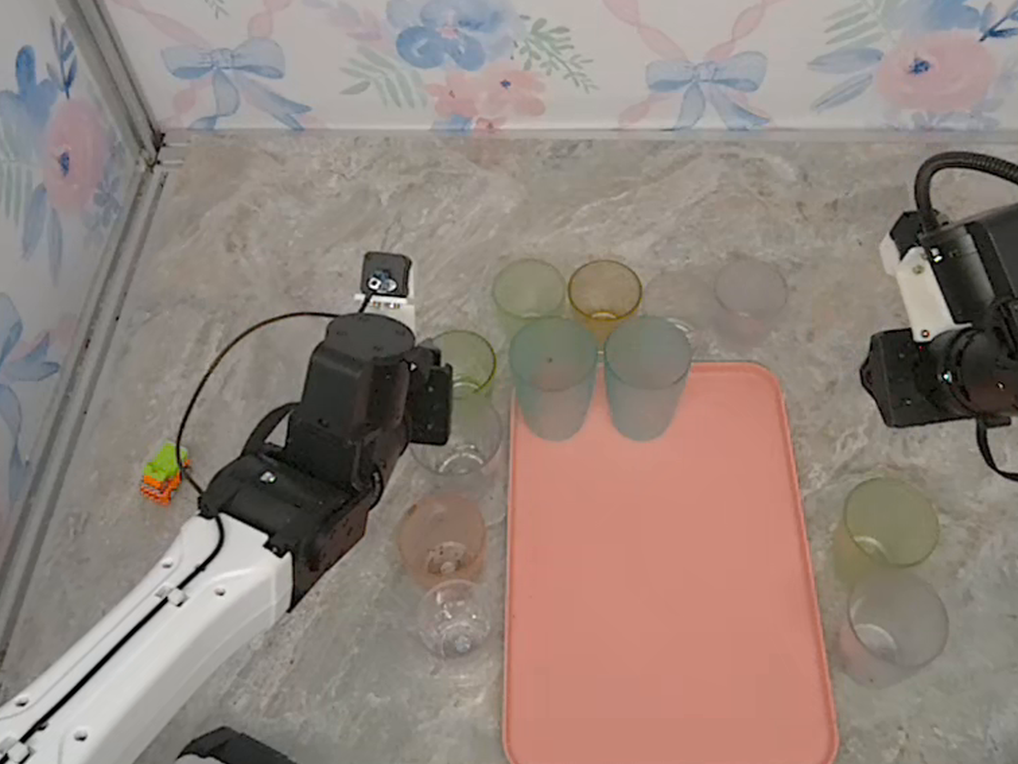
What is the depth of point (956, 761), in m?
0.803
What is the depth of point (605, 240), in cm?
115.0
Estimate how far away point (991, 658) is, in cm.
85.8
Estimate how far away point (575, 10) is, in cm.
115.3
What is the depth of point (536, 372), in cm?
91.1
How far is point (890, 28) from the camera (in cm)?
118.2
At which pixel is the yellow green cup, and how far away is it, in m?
(875, 532), 0.910 m
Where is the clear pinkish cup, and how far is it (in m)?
(893, 627), 0.845 m
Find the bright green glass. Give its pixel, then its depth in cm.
(470, 353), 96.5 cm
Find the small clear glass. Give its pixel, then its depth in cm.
(454, 621), 86.7 cm
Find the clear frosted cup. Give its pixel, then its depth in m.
(695, 311), 1.068 m
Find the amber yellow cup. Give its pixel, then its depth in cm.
(607, 282), 102.7 cm
